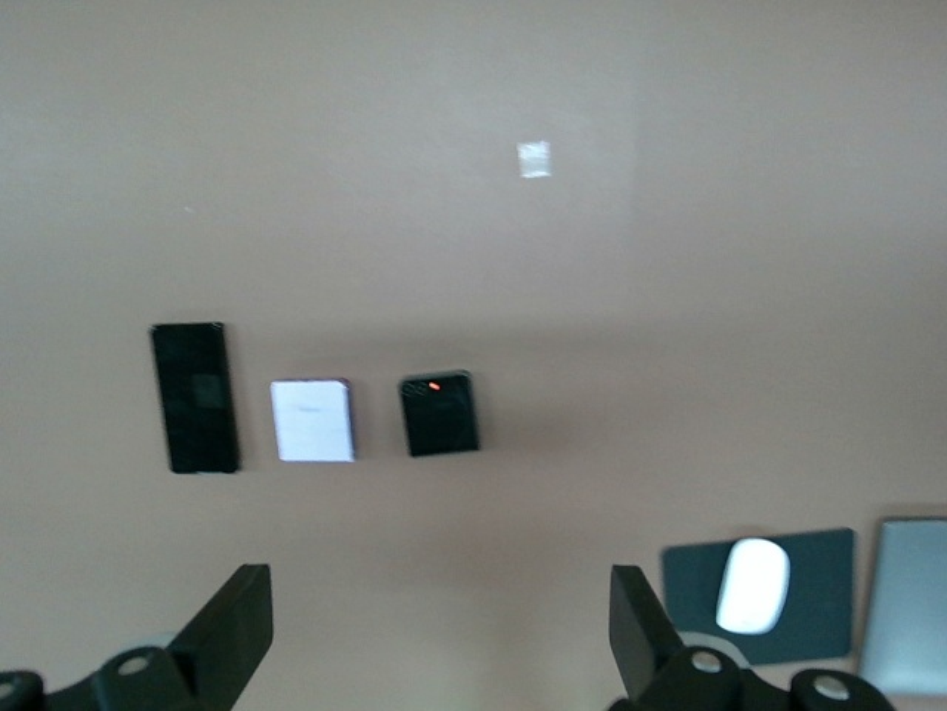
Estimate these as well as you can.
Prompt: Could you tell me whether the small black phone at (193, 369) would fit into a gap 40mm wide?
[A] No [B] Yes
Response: [A] No

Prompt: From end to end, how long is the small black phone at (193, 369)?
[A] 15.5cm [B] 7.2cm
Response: [A] 15.5cm

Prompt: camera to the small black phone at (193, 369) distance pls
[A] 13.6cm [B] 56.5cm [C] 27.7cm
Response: [B] 56.5cm

